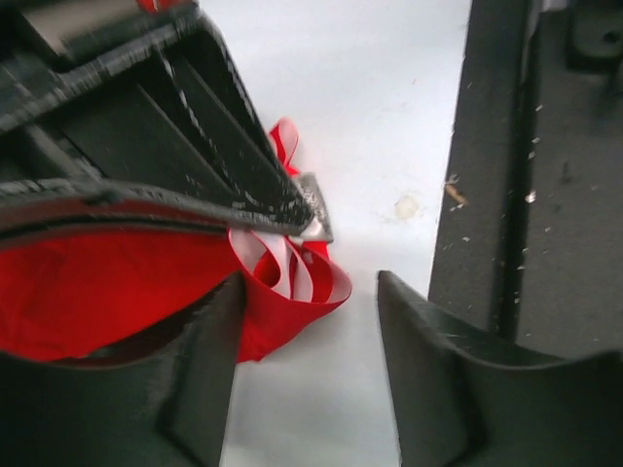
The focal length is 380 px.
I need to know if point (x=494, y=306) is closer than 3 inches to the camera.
Nope.
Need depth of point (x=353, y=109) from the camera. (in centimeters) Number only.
20
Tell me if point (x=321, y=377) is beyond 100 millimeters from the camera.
Yep.
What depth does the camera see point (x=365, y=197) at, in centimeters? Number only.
18
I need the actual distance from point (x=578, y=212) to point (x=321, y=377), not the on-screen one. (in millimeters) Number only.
131
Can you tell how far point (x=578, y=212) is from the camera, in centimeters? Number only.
16
